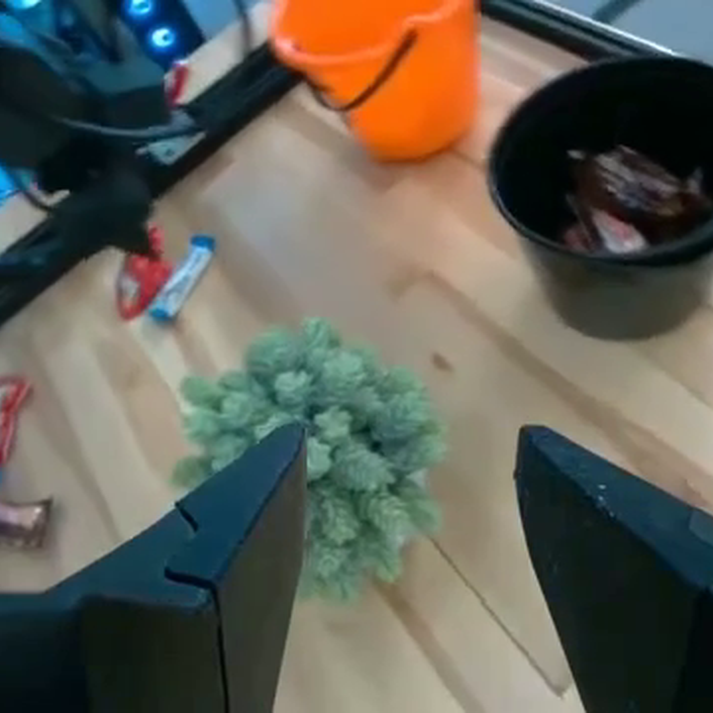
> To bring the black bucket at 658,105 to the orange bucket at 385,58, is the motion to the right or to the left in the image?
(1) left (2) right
(1) left
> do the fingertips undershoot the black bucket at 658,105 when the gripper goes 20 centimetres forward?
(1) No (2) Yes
(2) Yes
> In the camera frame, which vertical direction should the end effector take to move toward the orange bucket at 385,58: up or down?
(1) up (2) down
(1) up
